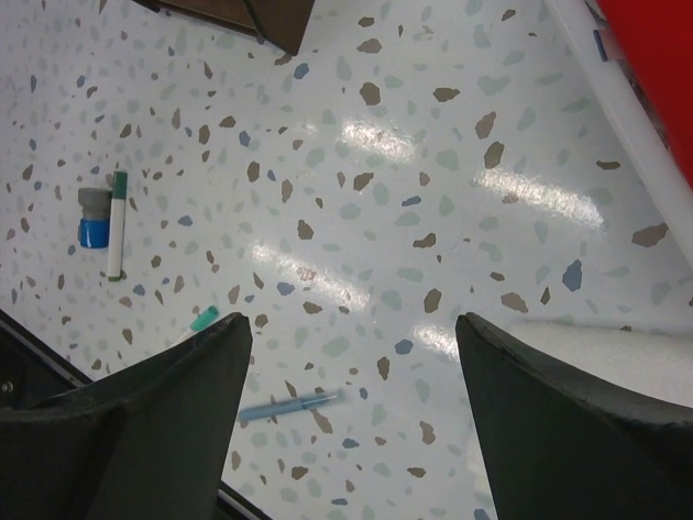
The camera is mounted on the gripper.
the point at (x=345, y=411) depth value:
0.379 metres
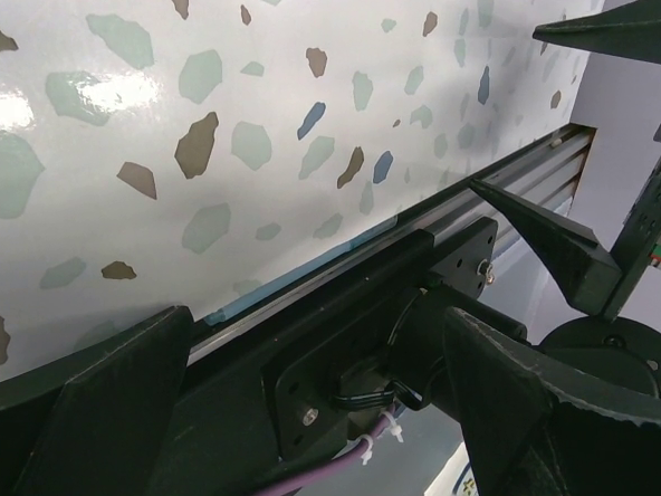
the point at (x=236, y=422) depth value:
0.191 metres
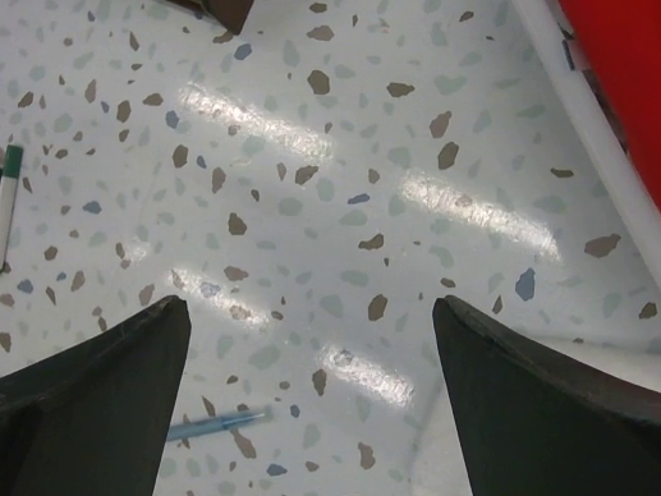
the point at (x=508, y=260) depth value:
0.345 metres
